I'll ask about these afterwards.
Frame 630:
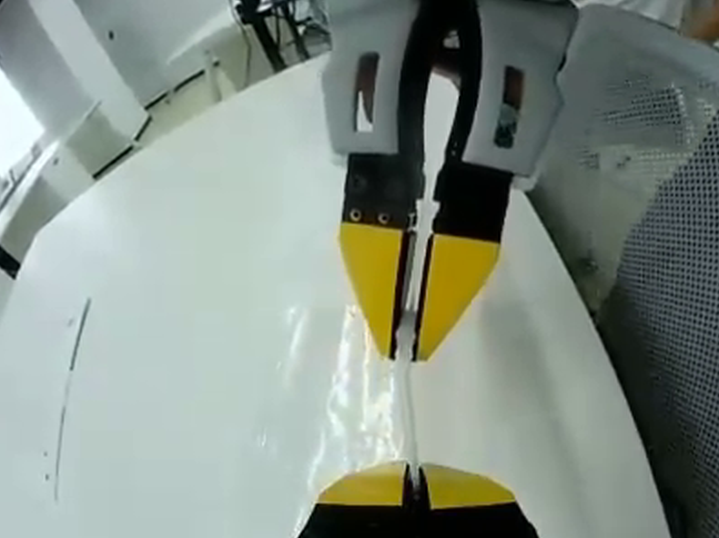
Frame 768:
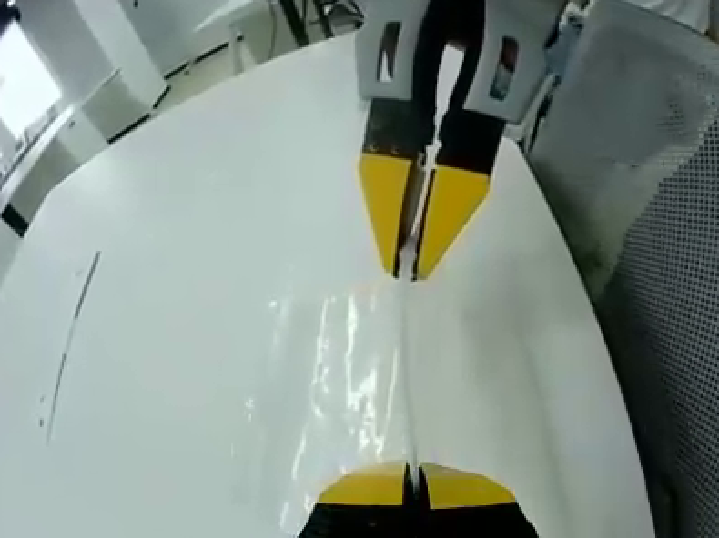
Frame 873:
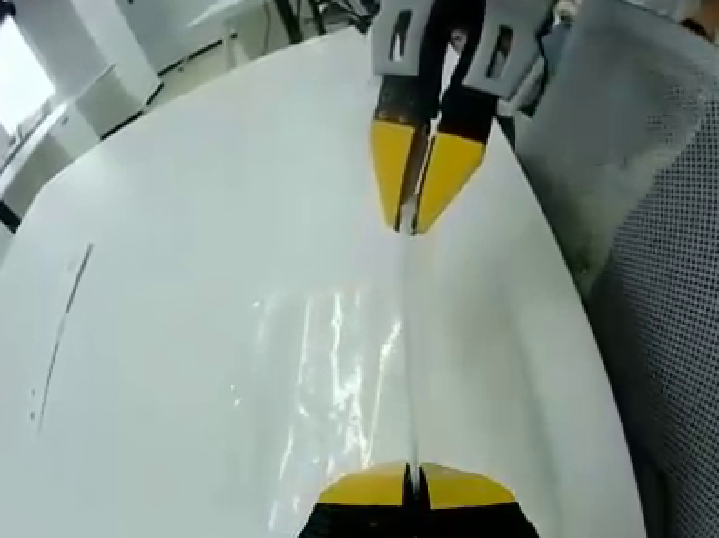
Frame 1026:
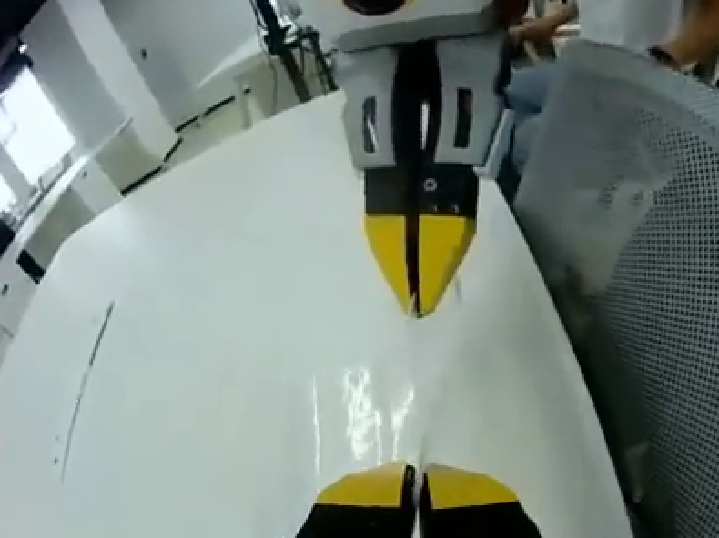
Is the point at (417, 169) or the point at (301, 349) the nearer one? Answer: The point at (417, 169)
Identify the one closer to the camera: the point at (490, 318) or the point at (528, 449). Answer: The point at (528, 449)
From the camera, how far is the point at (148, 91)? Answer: 136.1 in
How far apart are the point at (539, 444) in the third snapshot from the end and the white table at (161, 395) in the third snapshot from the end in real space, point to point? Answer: 12.0 in
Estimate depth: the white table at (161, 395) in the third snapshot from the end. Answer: 11.9 in
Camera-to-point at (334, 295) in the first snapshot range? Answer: 12.1 in
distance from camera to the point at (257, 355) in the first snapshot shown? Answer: 11.8 in
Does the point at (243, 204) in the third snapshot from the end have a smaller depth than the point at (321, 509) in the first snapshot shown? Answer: Nope
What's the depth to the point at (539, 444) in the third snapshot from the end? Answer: 7.3 in
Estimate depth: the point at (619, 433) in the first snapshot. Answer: 6.6 in
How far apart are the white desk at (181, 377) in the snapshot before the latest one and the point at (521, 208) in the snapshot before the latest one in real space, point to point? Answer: 12.5 in
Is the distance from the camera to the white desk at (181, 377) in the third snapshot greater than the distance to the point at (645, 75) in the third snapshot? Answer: Yep
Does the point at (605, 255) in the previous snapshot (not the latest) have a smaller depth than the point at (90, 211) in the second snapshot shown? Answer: Yep
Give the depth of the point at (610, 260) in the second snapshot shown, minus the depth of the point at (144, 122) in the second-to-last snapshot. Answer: -21.1 in
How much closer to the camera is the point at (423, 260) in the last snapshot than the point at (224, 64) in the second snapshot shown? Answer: 128.3 in
